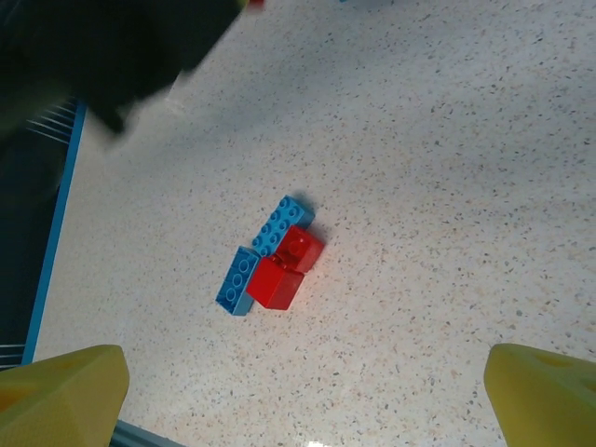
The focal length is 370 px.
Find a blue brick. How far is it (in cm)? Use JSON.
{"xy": [291, 213], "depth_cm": 34.7}
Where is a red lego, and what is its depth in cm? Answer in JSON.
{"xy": [274, 284], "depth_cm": 32.8}
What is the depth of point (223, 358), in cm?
38.4
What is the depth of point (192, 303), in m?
0.432
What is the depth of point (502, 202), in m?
0.262
